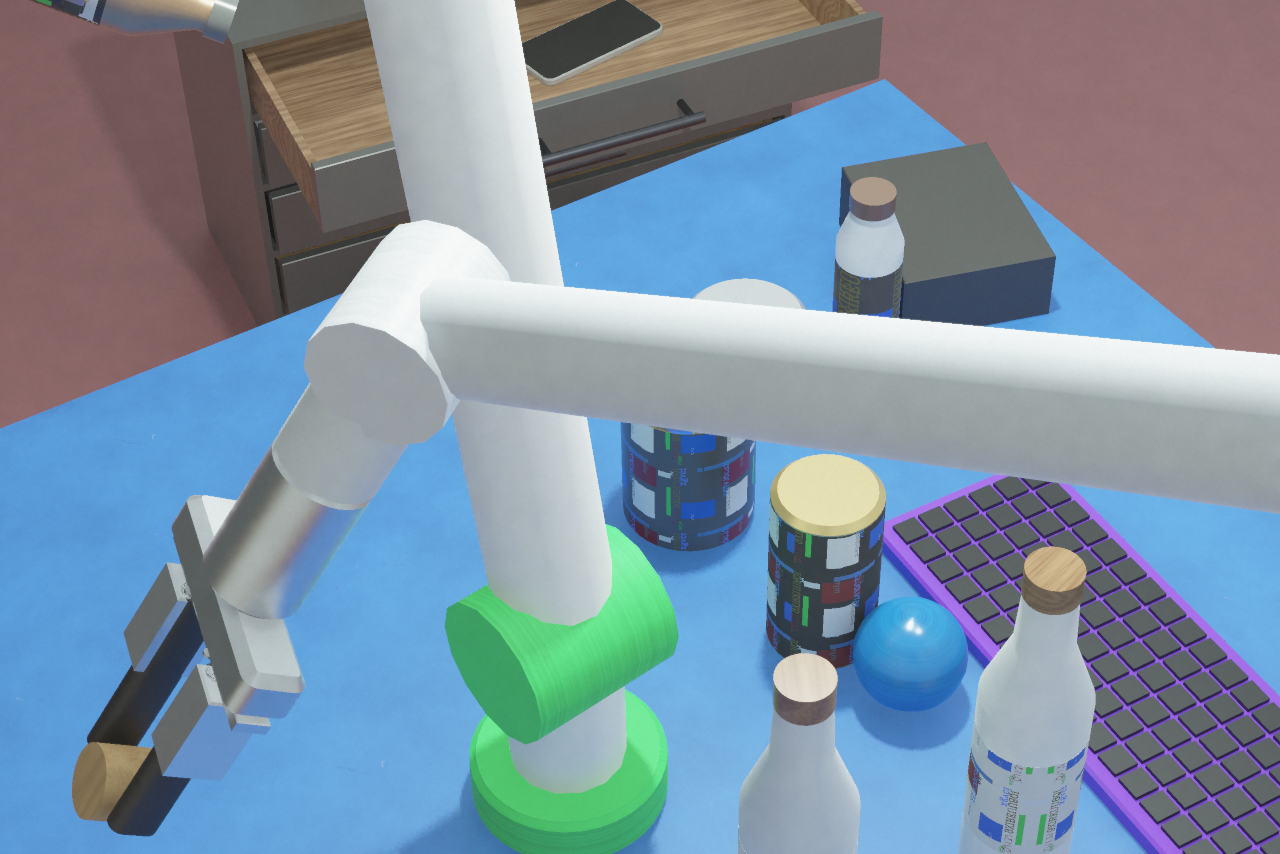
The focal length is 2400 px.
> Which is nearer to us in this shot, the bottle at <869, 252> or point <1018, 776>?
Point <1018, 776>.
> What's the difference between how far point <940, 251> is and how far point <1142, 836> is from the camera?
Point <940, 251> sits 0.31m further back.
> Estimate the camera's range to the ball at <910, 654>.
That's 1.36m.
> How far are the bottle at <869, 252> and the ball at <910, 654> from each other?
Roughly 0.31m.
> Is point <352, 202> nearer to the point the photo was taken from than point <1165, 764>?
nope
